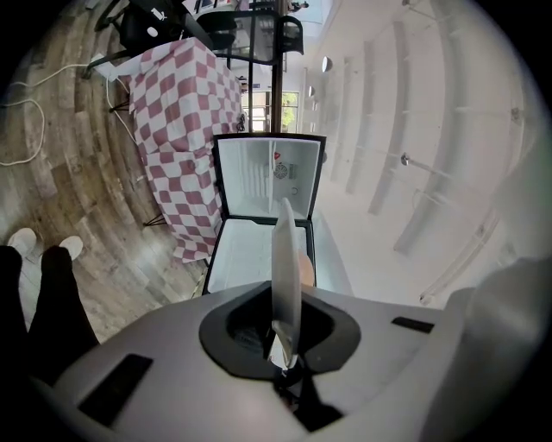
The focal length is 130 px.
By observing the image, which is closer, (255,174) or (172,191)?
(172,191)

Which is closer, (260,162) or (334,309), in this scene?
(334,309)

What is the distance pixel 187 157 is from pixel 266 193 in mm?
499

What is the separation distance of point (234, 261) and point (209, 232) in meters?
0.225

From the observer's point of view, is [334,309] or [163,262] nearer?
[334,309]

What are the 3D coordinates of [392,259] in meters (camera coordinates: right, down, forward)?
(2.345, 0.805, 2.022)

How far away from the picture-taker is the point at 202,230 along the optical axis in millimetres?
631

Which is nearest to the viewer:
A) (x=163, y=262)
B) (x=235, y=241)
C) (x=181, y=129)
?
(x=181, y=129)

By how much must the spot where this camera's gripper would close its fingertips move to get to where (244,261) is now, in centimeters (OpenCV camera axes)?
(-14.2, 12.7, 42.6)

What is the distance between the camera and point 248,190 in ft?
2.670

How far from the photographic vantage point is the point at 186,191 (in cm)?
50.2

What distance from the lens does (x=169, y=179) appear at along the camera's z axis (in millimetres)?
477

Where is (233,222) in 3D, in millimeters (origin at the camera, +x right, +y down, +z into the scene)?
(-201, 14, 599)

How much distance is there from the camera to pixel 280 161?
2.303 ft

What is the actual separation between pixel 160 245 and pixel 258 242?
3.625 feet

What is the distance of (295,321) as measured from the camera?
7.0 centimetres

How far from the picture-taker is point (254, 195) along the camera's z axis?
83.3 centimetres

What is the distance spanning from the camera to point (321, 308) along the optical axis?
6.3 centimetres

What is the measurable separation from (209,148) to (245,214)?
0.366 m

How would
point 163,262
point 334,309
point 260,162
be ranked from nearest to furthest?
point 334,309 → point 260,162 → point 163,262

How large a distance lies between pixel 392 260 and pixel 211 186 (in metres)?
3.155

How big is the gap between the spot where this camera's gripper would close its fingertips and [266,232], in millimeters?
509

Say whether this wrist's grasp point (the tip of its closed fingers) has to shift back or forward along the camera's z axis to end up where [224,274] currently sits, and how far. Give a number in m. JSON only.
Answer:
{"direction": "forward", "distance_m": 0.382}

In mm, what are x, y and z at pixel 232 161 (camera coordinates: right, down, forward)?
(-227, -301, 630)

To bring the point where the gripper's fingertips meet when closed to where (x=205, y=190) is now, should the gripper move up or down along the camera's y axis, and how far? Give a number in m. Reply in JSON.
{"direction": "up", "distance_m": 0.179}

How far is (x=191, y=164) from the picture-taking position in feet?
1.437

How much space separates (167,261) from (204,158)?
4.026ft
